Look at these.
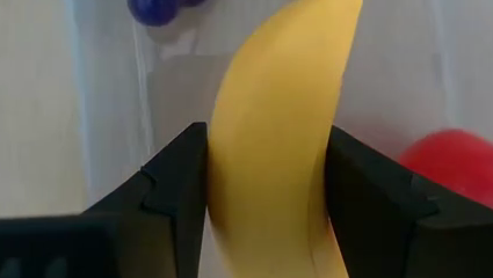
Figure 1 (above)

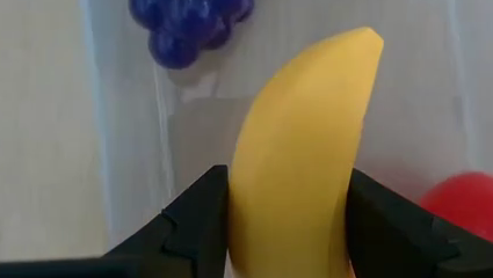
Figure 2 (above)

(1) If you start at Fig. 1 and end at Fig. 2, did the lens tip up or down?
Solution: up
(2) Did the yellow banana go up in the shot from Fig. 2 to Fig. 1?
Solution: yes
